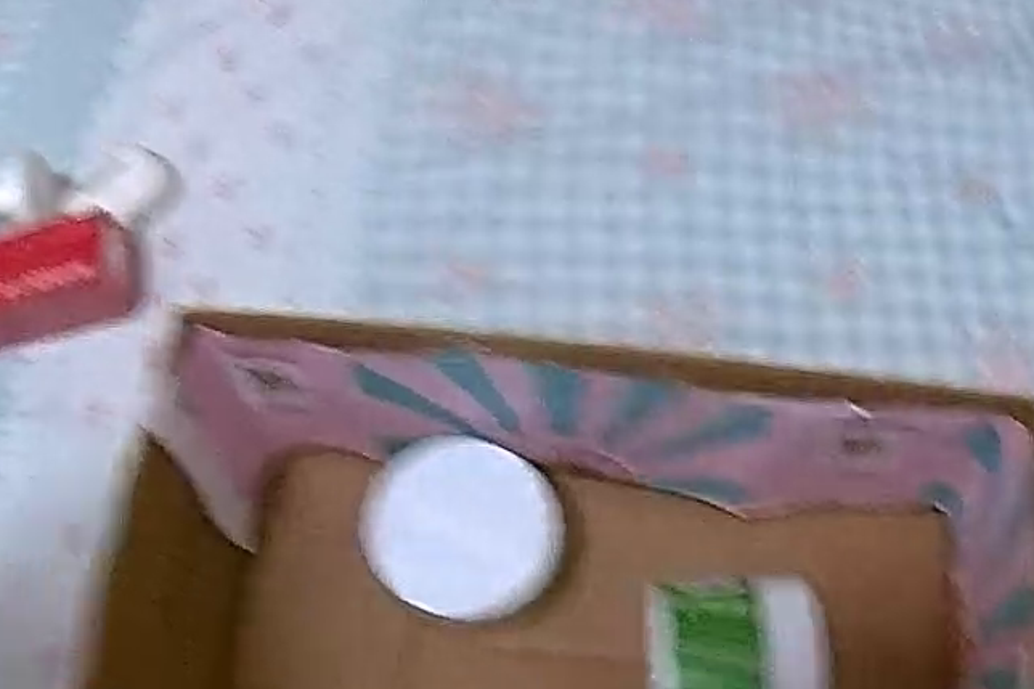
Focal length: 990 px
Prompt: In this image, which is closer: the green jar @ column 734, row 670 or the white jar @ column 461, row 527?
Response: I'd say the green jar.

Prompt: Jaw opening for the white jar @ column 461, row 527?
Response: I'd say 7.5 centimeters.

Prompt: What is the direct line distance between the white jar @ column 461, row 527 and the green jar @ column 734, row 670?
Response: Close to 11.0 centimeters.

